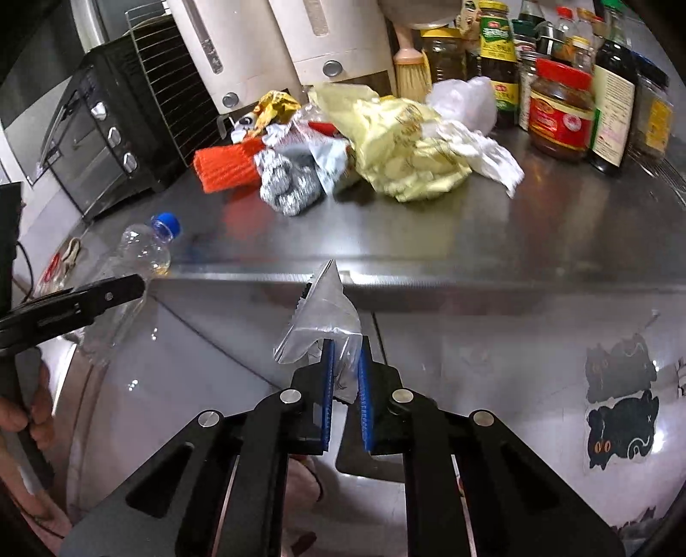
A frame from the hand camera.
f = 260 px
- depth of the point at (246, 160) (millimeters): 246
- depth of the point at (304, 279) (millimeters): 174
- depth of the point at (304, 418) (millimeters): 70
- depth of the point at (180, 82) (millimeters): 327
- depth of the point at (387, 288) (millimeters): 159
- depth of the point at (186, 118) (millimeters): 382
- the point at (456, 433) depth (from camera) (millimeters): 62
- line length the point at (387, 288) to the point at (186, 118) (millimeters): 522
